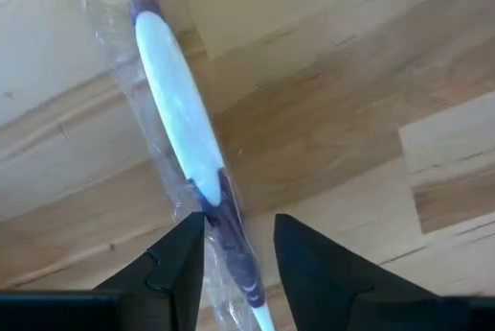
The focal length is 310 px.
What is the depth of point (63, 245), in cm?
12.1
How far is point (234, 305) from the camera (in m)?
0.130
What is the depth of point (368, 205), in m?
0.112
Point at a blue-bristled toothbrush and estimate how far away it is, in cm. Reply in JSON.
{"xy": [178, 100], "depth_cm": 9.3}
